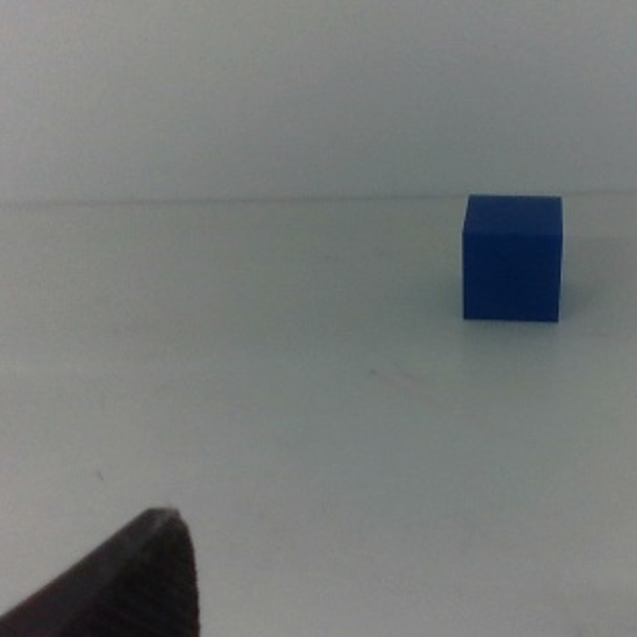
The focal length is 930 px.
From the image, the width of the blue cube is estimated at 5.0 cm.
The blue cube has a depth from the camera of 46.9 cm.
